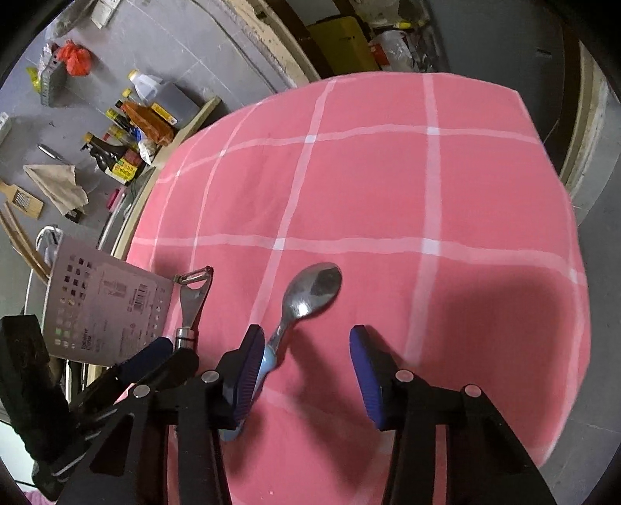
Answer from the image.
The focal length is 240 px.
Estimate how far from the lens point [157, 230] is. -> Roughly 10.8 inches.
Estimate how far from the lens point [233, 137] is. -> Roughly 9.4 inches.
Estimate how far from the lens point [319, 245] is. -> Roughly 6.0 inches.
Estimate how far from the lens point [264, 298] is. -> Roughly 6.3 inches.
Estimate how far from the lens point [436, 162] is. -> Roughly 5.1 inches.
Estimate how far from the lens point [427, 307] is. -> Roughly 4.2 inches.
